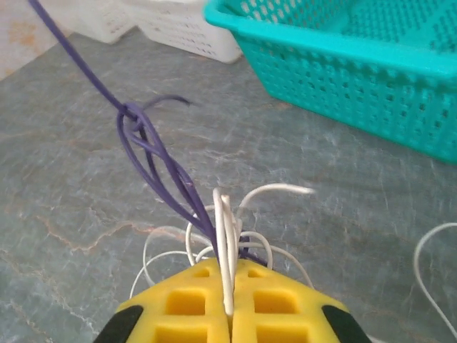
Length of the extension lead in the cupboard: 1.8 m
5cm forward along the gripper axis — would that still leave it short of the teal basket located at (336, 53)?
Yes
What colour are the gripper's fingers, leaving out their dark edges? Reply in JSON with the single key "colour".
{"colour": "yellow"}
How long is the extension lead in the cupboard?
1.8 m
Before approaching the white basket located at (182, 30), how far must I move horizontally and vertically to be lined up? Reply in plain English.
You'd go 6.2cm to the left and 7.7cm up.
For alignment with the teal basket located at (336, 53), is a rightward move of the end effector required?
Yes
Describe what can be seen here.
A yellow gripper is at a bundle of white and purple cords over a grey, stone-like surface, with a teal basket and white containers behind.
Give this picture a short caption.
Gripper with tangled cords near baskets
